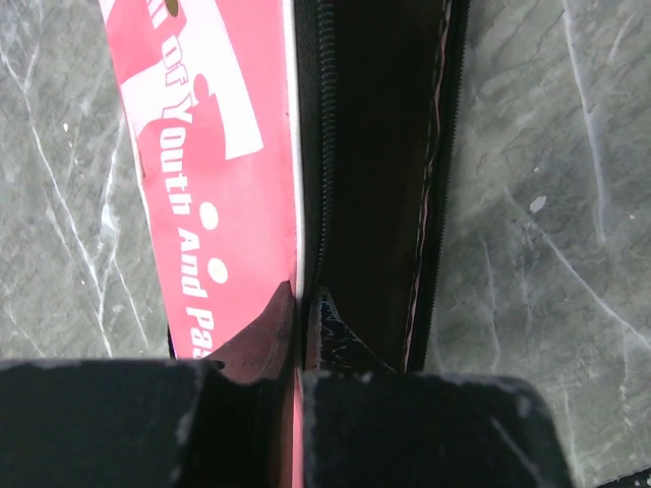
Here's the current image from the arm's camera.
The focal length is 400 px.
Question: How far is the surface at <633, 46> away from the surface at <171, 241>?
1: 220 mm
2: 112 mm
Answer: 1: 220 mm

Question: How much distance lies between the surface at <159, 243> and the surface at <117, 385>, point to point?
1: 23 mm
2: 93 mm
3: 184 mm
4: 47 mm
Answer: 3: 184 mm

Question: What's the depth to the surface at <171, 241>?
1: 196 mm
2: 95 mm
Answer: 1: 196 mm

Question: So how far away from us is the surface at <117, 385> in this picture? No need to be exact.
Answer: 33 mm

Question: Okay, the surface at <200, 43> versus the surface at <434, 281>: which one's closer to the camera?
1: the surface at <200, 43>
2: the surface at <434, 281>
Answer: 1: the surface at <200, 43>

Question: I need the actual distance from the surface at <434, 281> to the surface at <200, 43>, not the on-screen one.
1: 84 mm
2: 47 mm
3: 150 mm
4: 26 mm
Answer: 3: 150 mm

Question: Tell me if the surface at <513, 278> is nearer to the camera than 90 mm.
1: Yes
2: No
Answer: 2: No

